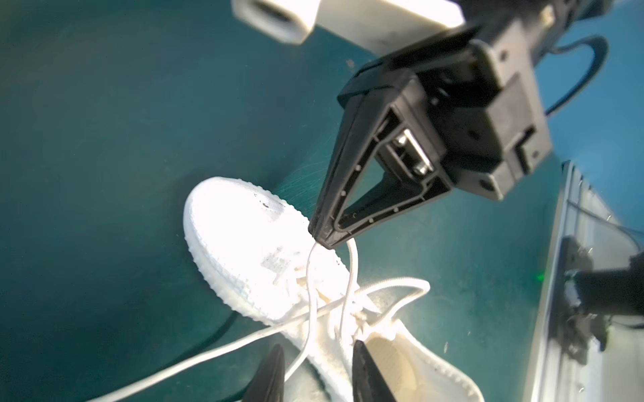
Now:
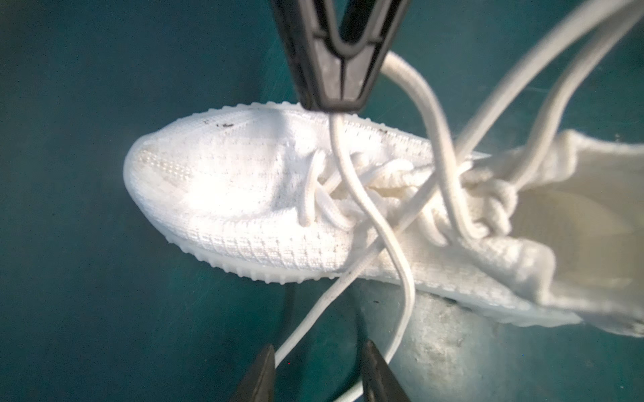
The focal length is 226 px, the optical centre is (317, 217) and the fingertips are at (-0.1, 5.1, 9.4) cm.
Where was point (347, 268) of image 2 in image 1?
[280, 322]
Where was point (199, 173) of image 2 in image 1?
[234, 219]
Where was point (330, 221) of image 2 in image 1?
[288, 292]
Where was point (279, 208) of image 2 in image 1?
[264, 266]
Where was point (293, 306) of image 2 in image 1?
[228, 328]
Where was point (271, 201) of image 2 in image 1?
[262, 259]
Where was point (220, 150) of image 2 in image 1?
[253, 215]
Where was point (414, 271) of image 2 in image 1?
[313, 346]
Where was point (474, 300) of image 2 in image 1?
[333, 386]
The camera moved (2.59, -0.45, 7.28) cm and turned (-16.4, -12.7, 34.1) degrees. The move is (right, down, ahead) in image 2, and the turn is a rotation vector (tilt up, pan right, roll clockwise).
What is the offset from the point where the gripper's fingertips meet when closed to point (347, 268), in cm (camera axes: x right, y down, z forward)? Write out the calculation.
Same point in image 1: (280, 322)
Lens distortion: small, but non-square pixels can throw off triangulation
Depth by eye ~ 10.7 cm
Right of the camera = (x - centre x) * depth / focal length = (347 - 317) * 10.7 / 226 = 1.4 cm
Down from the camera = (y - centre y) * depth / focal length = (268 - 217) * 10.7 / 226 = 2.4 cm
Offset = (right, down, depth) - fingertips = (1.4, 2.4, 10.7) - (-0.1, 5.1, 9.4) = (1.5, -2.7, 1.3) cm
Would closing now pinch that exact spot? no
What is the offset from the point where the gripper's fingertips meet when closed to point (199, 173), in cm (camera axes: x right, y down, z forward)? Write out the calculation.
Same point in image 1: (234, 219)
Lens distortion: small
With the camera's turn undone = (234, 219) rotated by (16.4, 12.7, -34.1) degrees = (280, 189)
Parallax in x = 280 - 199 = 81 px
Pixels from centre = 280 - 317 = -37 px
Depth = (focal length * move right - pixels from centre * move ahead) / parallax = (226 * 2.59 - (-37) * 7.28) / 81 = (585.34 - (-269.36)) / 81 = 854.7 / 81 = 10.6 cm
Right of the camera = (x - centre x) * depth / focal length = (199 - 317) * 10.6 / 226 = -5.5 cm
Down from the camera = (y - centre y) * depth / focal length = (173 - 217) * 10.6 / 226 = -2.1 cm
Offset = (right, down, depth) - fingertips = (-5.5, -2.1, 10.6) - (-0.1, 5.1, 9.4) = (-5.4, -7.2, 1.2) cm
Would closing now pinch that exact spot? no
